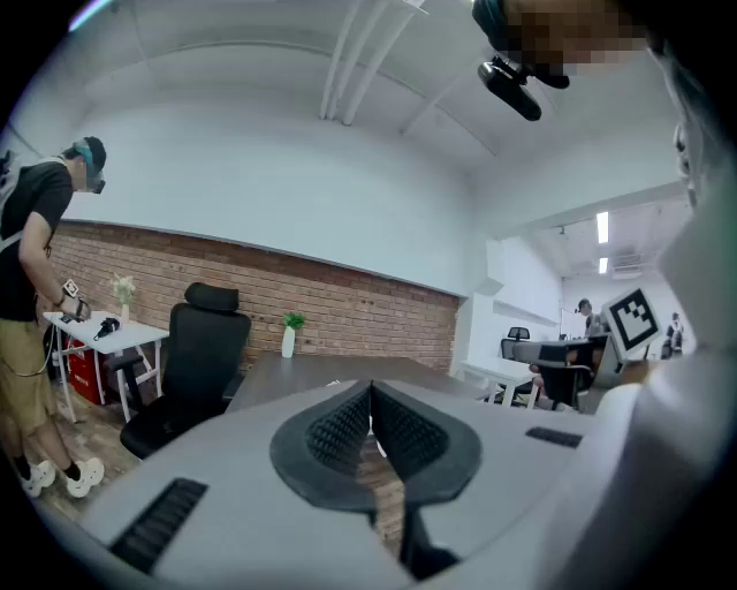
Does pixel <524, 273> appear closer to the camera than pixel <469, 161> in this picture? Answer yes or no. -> No.
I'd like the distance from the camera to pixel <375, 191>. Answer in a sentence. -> Relative to the camera, pixel <375, 191> sits at a depth of 1.36 meters.
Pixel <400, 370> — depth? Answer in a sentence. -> Pixel <400, 370> lies at roughly 1.11 meters from the camera.
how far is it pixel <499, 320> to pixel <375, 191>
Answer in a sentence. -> From pixel <499, 320> to pixel <375, 191> it is 2.48 meters.
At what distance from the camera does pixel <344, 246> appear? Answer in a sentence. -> Along the camera's viewing axis, pixel <344, 246> is 1.22 meters out.
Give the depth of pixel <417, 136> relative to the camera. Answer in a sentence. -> Along the camera's viewing axis, pixel <417, 136> is 1.66 meters out.
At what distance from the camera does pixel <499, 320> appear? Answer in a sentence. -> Pixel <499, 320> appears at a camera distance of 2.27 meters.
